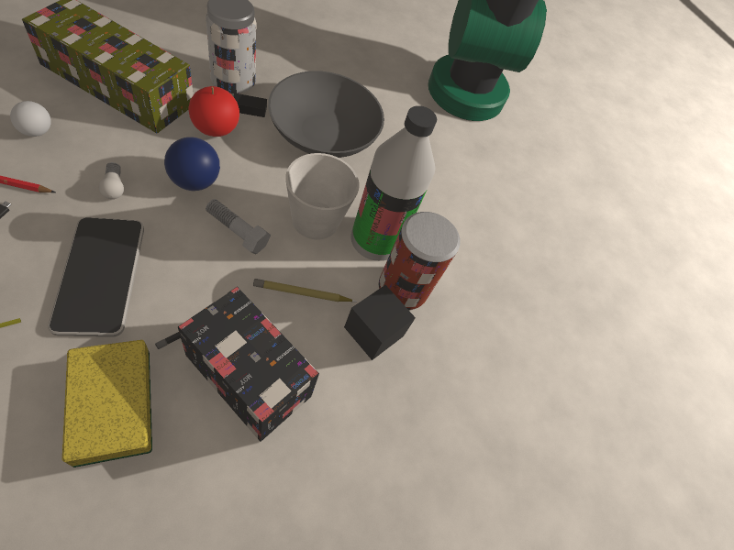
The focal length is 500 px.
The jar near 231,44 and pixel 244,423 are 50 cm apart.
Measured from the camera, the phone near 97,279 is 55 cm away.
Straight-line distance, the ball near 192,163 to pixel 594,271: 57 cm.
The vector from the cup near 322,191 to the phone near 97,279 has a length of 29 cm.
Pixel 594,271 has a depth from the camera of 72 cm.
